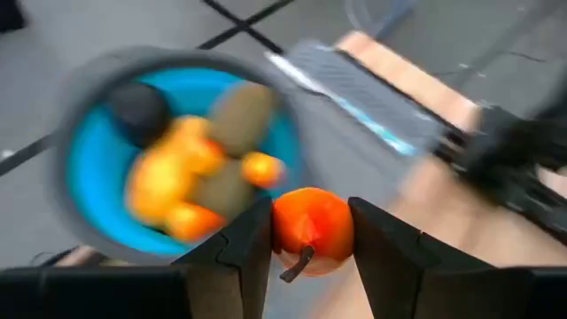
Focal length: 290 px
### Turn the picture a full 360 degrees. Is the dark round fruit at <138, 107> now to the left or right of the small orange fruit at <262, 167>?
left

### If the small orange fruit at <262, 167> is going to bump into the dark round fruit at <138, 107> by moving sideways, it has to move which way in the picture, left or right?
left

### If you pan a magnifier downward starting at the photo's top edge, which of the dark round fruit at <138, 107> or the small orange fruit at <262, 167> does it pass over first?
the dark round fruit

